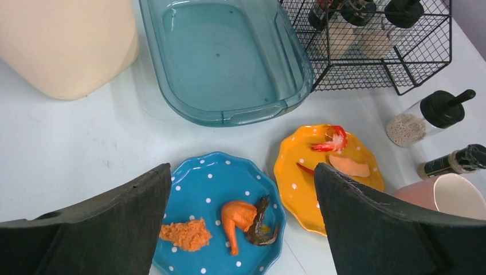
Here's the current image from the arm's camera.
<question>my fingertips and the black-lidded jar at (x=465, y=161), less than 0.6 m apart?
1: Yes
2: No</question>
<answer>1</answer>
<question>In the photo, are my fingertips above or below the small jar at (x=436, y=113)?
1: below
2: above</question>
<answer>1</answer>
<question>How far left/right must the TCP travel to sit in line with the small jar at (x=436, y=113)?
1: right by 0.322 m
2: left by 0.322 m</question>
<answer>1</answer>
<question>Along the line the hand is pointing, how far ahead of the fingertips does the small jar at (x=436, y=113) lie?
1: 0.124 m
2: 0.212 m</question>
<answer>2</answer>
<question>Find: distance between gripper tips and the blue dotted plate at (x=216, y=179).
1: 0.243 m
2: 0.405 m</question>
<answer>1</answer>
